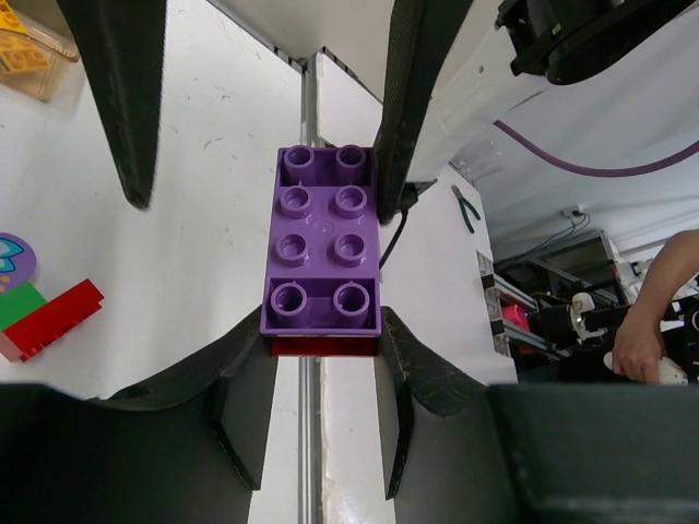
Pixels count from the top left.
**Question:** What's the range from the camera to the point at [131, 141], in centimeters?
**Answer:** Roughly 11.4 cm.

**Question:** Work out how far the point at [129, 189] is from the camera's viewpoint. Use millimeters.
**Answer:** Roughly 122 mm.

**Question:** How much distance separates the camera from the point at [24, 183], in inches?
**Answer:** Roughly 13.1 in.

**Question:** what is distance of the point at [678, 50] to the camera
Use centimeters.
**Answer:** Roughly 83.7 cm.

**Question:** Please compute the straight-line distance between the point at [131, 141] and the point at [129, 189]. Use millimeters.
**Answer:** Roughly 15 mm.

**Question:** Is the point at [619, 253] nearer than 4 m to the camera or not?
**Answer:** Yes.

